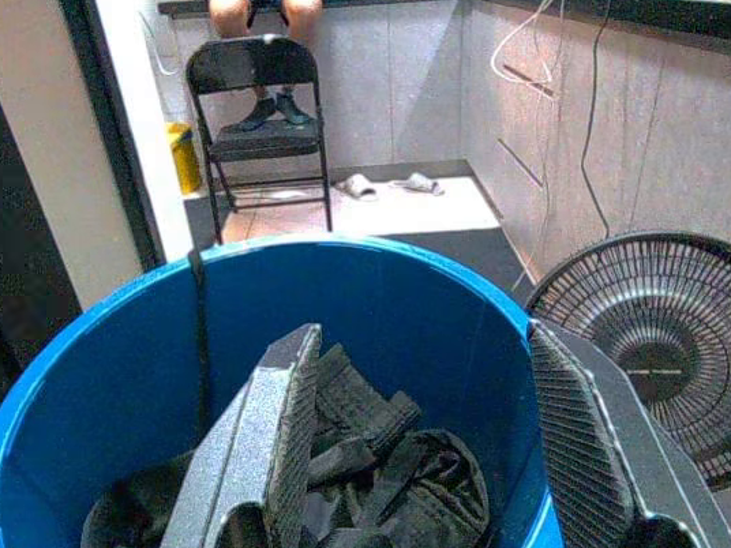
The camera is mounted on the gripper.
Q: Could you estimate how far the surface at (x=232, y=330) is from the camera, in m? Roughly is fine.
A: Roughly 0.42 meters.
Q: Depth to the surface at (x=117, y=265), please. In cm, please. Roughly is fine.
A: Roughly 107 centimeters.
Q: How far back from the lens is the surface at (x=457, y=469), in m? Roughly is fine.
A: Roughly 0.39 meters.
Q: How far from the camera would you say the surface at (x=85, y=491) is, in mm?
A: Roughly 326 millimeters.
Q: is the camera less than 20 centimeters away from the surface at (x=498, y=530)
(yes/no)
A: No.
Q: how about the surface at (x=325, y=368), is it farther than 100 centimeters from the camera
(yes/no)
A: No.
